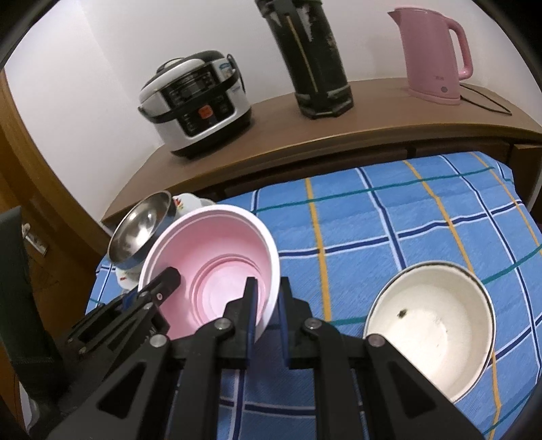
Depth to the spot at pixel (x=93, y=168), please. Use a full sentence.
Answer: The image puts the spot at pixel (x=93, y=168) at a depth of 0.419 m.
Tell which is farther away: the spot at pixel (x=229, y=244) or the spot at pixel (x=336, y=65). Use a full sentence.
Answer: Between the spot at pixel (x=229, y=244) and the spot at pixel (x=336, y=65), the one lying at greater depth is the spot at pixel (x=336, y=65).
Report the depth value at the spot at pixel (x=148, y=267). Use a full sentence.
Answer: The distance between the camera and the spot at pixel (x=148, y=267) comes out to 0.150 m.
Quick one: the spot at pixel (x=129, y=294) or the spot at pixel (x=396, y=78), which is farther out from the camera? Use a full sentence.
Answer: Ranking the spot at pixel (x=396, y=78) and the spot at pixel (x=129, y=294) by depth, the farther comes out as the spot at pixel (x=396, y=78).
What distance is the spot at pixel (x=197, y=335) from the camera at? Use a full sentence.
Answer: From the lens, the spot at pixel (x=197, y=335) is about 0.069 m away.
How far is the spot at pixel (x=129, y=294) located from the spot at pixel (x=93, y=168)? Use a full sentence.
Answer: distance from the spot at pixel (x=129, y=294) to the spot at pixel (x=93, y=168) is roughly 0.528 m
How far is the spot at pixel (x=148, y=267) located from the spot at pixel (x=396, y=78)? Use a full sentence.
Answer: A straight line from the spot at pixel (x=148, y=267) to the spot at pixel (x=396, y=78) would be 0.796 m long.
